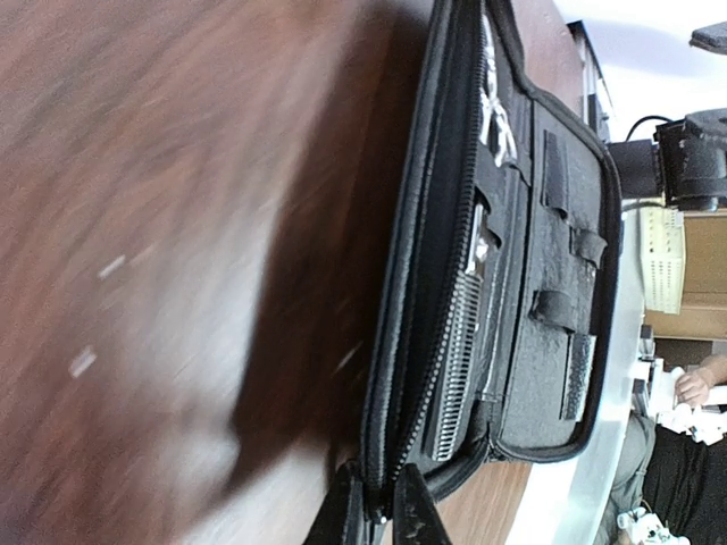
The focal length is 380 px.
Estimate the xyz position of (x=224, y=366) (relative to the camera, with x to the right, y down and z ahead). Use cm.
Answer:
(-3.7, 2.0, 8.9)

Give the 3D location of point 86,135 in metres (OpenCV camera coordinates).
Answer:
(-0.062, -0.032, 0.063)

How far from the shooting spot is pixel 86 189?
6.4 centimetres

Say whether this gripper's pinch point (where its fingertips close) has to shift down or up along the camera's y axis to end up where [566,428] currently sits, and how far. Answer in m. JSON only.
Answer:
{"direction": "down", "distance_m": 0.030}

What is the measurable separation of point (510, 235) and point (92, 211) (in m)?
0.168

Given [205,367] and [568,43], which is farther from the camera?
[568,43]

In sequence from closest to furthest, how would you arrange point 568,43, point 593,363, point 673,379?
1. point 593,363
2. point 568,43
3. point 673,379

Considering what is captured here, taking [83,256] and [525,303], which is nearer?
[83,256]

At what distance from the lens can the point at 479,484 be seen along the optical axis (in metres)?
0.183

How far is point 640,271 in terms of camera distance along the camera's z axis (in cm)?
59.8

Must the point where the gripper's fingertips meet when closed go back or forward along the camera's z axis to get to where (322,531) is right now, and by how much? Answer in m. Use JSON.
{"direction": "back", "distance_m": 0.030}

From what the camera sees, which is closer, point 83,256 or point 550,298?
point 83,256

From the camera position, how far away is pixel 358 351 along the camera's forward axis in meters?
0.120

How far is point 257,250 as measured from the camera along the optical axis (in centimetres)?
9.5

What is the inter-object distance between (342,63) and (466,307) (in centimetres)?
9.2

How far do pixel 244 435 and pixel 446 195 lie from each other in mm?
82

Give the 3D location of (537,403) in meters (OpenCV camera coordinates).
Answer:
(0.088, 0.064, 0.184)

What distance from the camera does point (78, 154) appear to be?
62mm

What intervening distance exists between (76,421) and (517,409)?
0.181m

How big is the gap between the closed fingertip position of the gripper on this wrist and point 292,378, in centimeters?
3.7

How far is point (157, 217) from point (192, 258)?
1.3cm

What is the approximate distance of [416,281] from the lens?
93 millimetres

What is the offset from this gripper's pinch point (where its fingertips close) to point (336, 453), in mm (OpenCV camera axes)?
(-13, 1, 21)

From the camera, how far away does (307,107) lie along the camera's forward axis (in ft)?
0.340

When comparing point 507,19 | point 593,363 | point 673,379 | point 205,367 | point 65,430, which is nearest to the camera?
point 65,430

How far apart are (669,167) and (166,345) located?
1.316 feet

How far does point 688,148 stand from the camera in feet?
0.818
